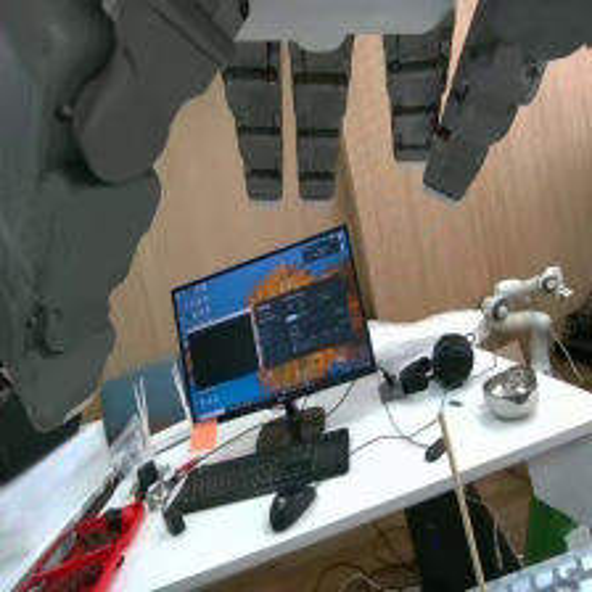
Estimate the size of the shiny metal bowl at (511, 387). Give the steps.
Physical size ≈ 10.4 cm
Edge pixels: (511, 368), (511, 418)
Size in the image = 418 - 368 = 50 px
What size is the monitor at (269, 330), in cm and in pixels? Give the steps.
Physical size ≈ 54.0 cm
Edge pixels: (182, 364), (360, 297)
Size in the image = sqrt((360 - 182)^2 + (364 - 297)^2) = 190 px
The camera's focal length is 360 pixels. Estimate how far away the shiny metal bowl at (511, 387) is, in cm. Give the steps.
Depth = focal length * physical size / size in the image = 360 * 10.4 / 50 = 74.9 cm
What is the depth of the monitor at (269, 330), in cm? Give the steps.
Depth = focal length * physical size / size in the image = 360 * 54.0 / 190 = 102.3 cm
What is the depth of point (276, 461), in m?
0.89
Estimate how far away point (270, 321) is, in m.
1.04
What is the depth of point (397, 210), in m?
2.56
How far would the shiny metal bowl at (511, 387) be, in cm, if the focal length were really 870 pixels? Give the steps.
Depth = focal length * physical size / size in the image = 870 * 10.4 / 50 = 181.0 cm
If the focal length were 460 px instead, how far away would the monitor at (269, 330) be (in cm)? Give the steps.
Depth = focal length * physical size / size in the image = 460 * 54.0 / 190 = 130.7 cm
